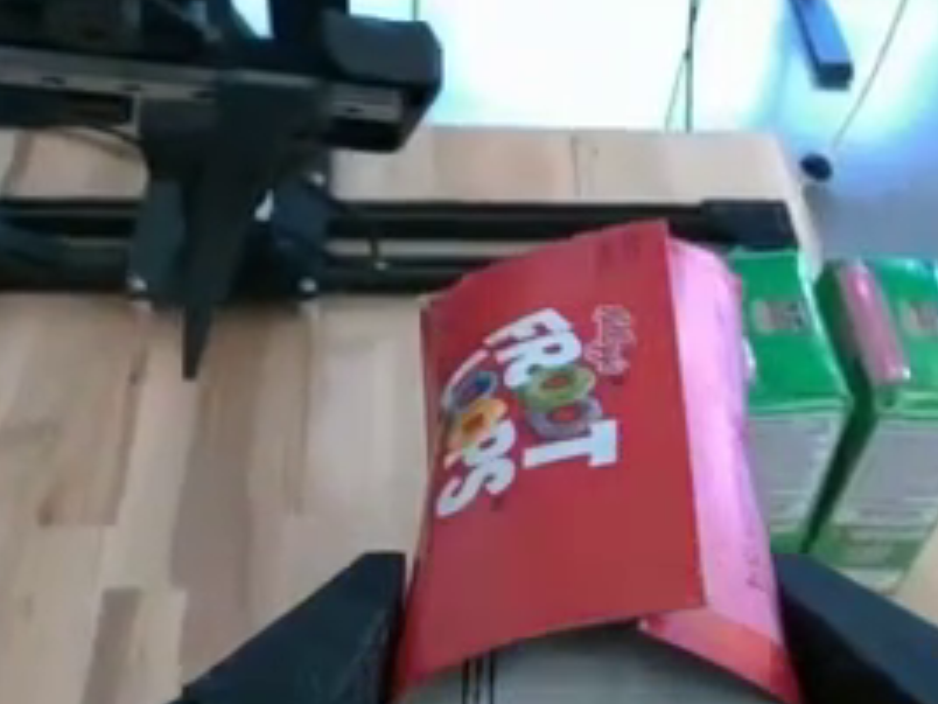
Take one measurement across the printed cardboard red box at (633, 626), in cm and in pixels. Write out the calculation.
Physical size ≈ 2.9 cm
Endpoints: (404, 626), (778, 626)
Size in pixels = 778 - 404 = 374 px
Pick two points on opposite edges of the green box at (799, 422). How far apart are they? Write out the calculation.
Physical size ≈ 9.4 cm
Endpoints: (782, 255), (811, 526)
Size in pixels = √((811 - 782)² + (526 - 255)²) = 273 px
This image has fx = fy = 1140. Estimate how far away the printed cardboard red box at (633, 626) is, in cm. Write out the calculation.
Depth = focal length · physical size / size in pixels = 1140 · 2.9 / 374 = 8.8 cm
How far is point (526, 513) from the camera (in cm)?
9.4
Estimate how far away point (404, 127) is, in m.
0.333
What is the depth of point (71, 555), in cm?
61.4
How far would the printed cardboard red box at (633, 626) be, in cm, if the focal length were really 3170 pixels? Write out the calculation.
Depth = focal length · physical size / size in pixels = 3170 · 2.9 / 374 = 24.6 cm
